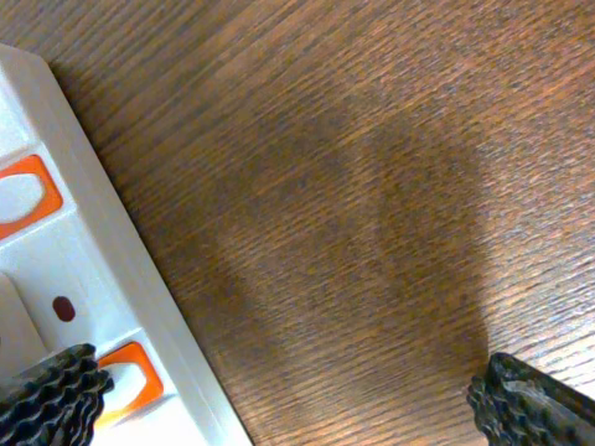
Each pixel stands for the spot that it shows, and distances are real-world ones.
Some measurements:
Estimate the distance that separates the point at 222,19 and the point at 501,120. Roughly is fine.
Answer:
8 cm
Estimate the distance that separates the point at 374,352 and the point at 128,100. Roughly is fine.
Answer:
10 cm
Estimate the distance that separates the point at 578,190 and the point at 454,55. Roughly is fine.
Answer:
4 cm
